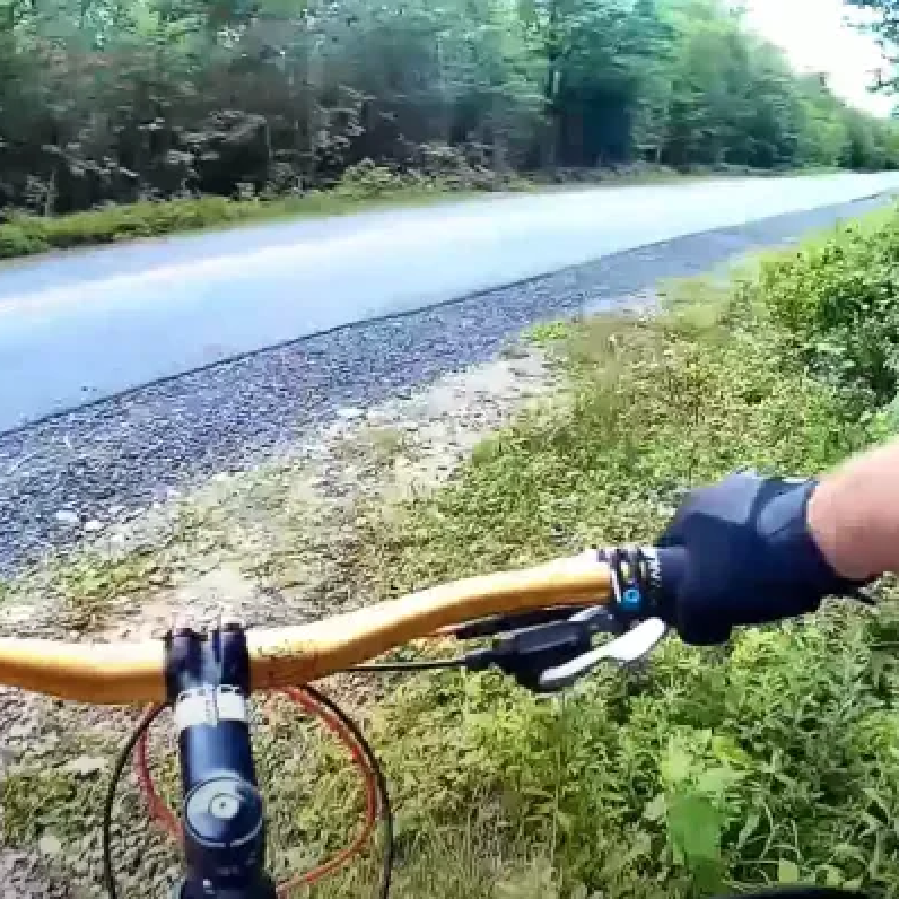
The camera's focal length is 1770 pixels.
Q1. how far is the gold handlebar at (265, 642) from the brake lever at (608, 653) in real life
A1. 178 millimetres or so.

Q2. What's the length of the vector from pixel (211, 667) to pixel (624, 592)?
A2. They're about 221 millimetres apart.

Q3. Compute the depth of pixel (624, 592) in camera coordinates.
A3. 928 millimetres.

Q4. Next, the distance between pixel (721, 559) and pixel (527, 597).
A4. About 109 millimetres, straight-line.

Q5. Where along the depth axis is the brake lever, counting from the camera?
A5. I'd say 914 millimetres.

